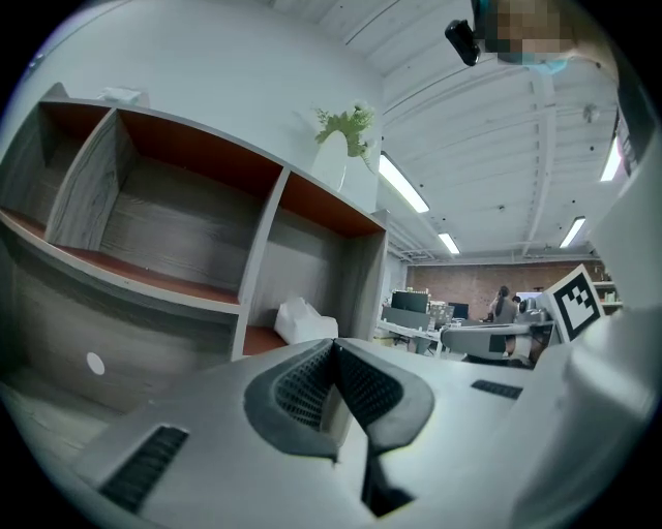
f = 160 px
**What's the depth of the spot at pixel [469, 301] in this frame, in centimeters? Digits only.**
344.1

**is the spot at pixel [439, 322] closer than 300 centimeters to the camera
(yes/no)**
Yes.

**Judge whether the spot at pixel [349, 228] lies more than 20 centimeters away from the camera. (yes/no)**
Yes.

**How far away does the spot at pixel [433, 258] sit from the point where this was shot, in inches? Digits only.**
169.8

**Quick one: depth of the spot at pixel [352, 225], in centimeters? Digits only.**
35.3

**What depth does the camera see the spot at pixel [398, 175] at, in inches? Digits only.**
57.5

